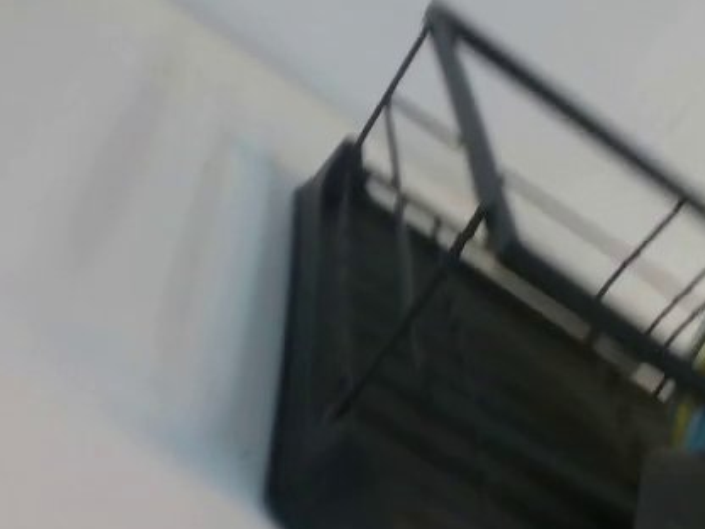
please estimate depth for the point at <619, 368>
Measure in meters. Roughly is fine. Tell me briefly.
About 0.65 meters.

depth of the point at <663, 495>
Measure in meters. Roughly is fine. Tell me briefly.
Approximately 0.11 meters.

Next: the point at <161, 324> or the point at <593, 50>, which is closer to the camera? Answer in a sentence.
Pretty sure it's the point at <161, 324>.

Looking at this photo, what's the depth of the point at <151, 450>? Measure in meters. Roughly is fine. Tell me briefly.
Estimated at 0.36 meters.

